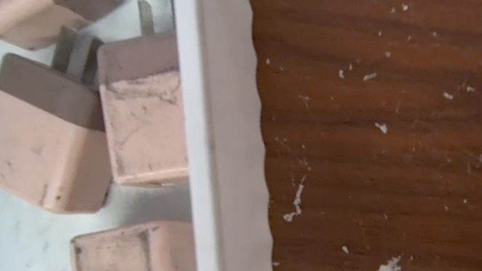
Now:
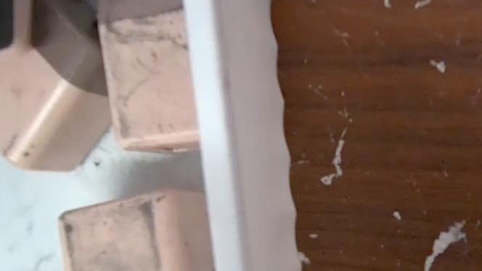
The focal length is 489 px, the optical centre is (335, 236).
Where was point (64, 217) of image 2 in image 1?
[75, 241]
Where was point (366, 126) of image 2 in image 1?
[322, 175]
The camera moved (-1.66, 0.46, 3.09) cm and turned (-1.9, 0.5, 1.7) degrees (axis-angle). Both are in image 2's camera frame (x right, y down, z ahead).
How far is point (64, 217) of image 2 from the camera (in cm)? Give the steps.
Same point in image 1: (75, 241)
Lens distortion: small
Corrected for the turn = (75, 241) rotated by (1.9, -0.5, -1.7) degrees = (70, 233)
Shift in y = 233 − 217 = 16 px
Pixels from centre = 233 − 236 = -3 px
Depth = (focal length × move down − pixels from centre × move ahead) ÷ shift = (489 × 0.46 − (-3) × 3.09) ÷ 16 = (224.94 − (-9.27)) ÷ 16 = 234.21 ÷ 16 = 14.6 cm
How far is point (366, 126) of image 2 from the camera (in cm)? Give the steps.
Same point in image 1: (322, 175)
Lens distortion: small, but non-square pixels can throw off triangulation
Depth by eye ≈ 15.3 cm
